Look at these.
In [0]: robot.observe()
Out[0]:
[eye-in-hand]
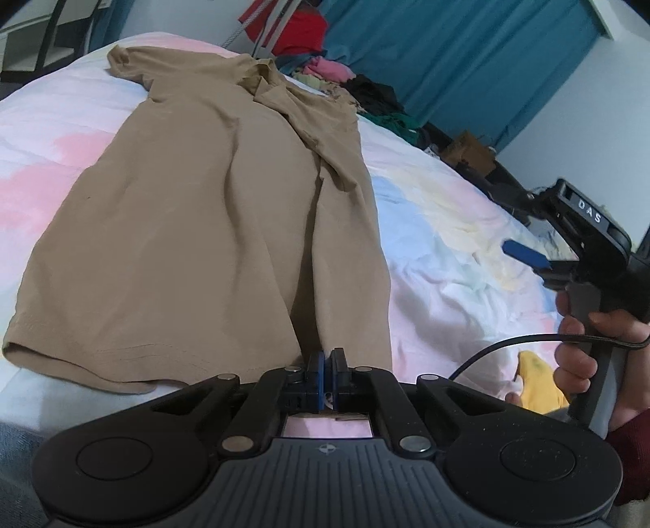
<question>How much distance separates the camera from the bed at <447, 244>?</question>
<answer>~50.5 cm</answer>
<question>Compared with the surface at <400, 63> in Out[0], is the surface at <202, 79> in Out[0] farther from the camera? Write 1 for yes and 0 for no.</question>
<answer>0</answer>
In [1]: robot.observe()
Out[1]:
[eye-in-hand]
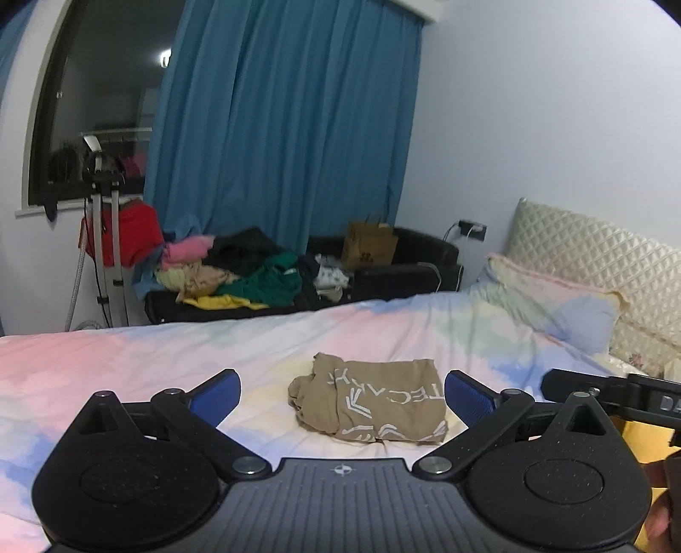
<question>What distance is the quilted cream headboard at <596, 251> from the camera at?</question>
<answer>~99.7 cm</answer>
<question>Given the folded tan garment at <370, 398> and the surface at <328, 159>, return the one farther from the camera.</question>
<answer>the surface at <328, 159></answer>
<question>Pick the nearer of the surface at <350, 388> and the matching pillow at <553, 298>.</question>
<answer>the surface at <350, 388></answer>
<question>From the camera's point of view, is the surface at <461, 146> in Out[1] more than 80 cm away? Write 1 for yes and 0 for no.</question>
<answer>1</answer>
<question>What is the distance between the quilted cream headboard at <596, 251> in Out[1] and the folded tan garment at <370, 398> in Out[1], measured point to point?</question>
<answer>~116.8 cm</answer>
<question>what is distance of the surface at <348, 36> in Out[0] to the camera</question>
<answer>~123.1 cm</answer>
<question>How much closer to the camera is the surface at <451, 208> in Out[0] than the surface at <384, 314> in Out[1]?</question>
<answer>25.7 cm</answer>
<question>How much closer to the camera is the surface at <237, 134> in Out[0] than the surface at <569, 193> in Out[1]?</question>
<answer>85.3 cm</answer>
